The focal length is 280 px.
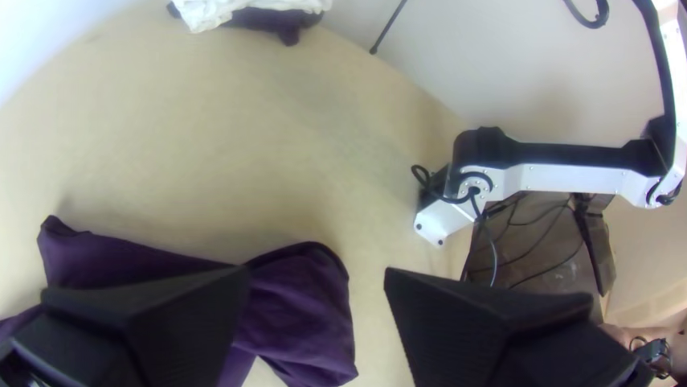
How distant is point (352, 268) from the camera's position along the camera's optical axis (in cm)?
29.0

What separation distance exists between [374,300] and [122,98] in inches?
15.76

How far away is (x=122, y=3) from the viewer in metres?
0.363

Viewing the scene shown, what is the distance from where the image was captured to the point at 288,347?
175 millimetres

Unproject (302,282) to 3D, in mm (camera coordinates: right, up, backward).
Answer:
(-30, -66, -199)

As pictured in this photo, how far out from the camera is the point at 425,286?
0.079 meters

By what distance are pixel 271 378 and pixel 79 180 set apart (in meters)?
0.290

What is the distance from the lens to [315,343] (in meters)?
0.182

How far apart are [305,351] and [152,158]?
249 millimetres

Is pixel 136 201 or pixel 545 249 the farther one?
pixel 545 249

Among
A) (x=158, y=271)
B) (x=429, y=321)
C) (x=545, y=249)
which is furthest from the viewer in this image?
(x=545, y=249)

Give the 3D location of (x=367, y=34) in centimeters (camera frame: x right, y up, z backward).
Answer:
(13.1, 76.4, -117.4)

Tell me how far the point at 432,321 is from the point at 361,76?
44.9 centimetres

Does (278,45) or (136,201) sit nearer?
(136,201)

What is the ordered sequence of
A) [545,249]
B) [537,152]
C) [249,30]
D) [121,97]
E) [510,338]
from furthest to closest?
[545,249] > [249,30] > [121,97] > [537,152] > [510,338]

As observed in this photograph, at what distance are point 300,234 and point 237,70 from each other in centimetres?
25.4

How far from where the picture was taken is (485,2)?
79.4cm

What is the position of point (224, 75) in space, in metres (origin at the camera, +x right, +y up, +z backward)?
(-0.163, 0.168, -0.338)

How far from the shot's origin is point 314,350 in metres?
0.180

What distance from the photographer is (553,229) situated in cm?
58.5

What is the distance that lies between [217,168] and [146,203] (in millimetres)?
86

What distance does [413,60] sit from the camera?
1.180m

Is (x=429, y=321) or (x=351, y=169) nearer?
(x=429, y=321)
